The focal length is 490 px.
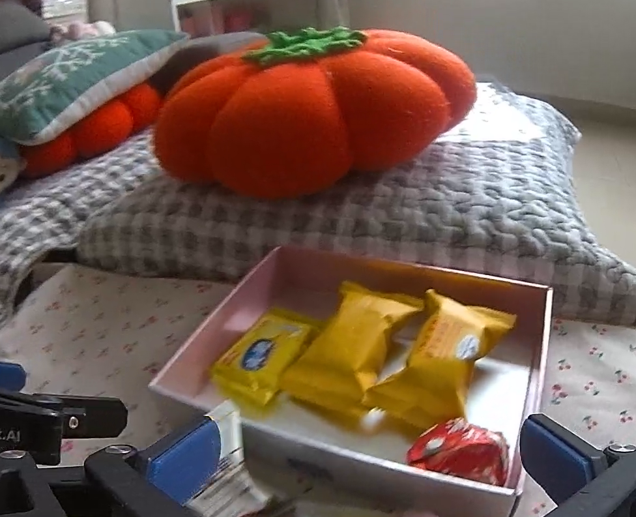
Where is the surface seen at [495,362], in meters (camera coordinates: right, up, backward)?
(0.140, -0.081, -0.360)

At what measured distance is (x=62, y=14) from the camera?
3.563 feet

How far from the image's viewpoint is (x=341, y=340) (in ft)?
1.144

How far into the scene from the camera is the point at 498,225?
0.421 meters

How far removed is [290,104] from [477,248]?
0.699ft

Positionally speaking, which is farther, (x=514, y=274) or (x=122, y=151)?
(x=122, y=151)

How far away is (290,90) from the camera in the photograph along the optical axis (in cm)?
43.9

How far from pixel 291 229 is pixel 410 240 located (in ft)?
0.386

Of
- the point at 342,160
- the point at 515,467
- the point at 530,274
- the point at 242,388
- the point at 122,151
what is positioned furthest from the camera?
the point at 122,151

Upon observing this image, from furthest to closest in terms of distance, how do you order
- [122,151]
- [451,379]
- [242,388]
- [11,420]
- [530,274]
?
[122,151] > [530,274] > [242,388] > [451,379] > [11,420]

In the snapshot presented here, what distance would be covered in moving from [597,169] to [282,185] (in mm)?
1444

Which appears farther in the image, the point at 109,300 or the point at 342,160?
the point at 109,300

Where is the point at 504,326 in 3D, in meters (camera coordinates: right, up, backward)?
(0.142, -0.051, -0.351)

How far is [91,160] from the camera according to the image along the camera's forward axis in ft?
2.536

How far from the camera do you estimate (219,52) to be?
867 millimetres

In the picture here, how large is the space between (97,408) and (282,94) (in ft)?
1.080

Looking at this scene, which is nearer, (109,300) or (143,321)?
(143,321)

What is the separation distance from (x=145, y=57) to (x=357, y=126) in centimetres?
56.1

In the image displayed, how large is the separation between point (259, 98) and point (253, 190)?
0.090m

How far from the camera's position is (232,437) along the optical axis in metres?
0.268

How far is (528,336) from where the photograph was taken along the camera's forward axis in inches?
14.62

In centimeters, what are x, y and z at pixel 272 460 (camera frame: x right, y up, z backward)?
(-3.2, -13.0, -29.6)

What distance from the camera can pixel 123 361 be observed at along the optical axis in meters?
0.423
